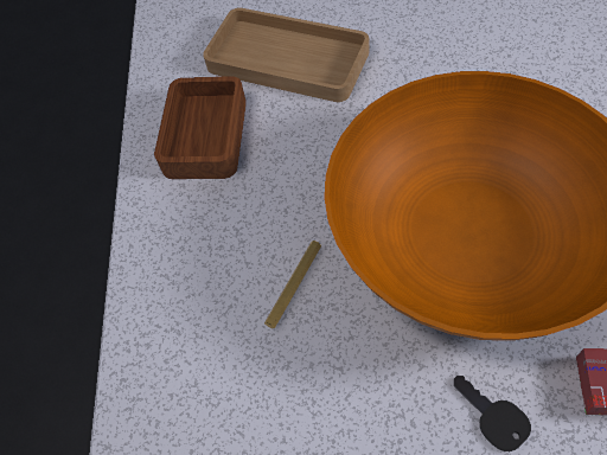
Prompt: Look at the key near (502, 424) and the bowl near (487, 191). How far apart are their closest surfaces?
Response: 30 millimeters

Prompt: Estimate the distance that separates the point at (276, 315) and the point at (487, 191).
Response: 173 millimeters

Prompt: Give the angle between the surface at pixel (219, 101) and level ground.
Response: 3 degrees

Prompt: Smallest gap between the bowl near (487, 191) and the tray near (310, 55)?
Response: 64 millimeters

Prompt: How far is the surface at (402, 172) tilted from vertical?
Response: 58 degrees

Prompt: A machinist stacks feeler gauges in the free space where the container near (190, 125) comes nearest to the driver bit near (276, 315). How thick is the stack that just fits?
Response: 86 millimeters

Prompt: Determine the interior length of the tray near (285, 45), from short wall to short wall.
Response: 122 millimeters

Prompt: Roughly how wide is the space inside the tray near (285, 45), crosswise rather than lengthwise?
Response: 61 millimeters

